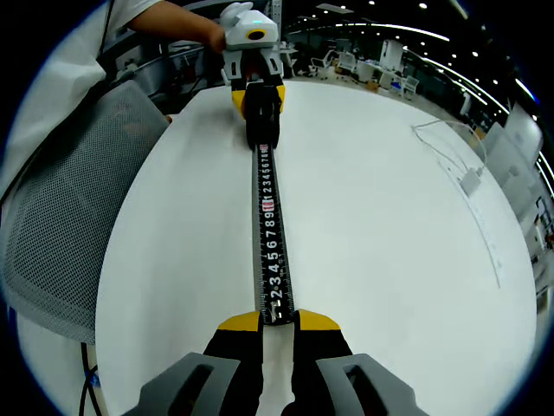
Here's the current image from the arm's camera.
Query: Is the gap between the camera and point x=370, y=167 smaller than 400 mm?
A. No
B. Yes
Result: B.
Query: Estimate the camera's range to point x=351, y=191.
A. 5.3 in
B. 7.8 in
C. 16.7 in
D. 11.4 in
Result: B.
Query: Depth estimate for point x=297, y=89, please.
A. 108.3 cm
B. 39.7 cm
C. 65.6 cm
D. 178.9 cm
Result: B.
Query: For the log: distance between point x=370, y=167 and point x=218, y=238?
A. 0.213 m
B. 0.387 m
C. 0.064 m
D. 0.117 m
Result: A.
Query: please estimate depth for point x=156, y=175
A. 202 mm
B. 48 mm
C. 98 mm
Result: A.
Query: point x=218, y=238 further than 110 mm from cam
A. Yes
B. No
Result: A.
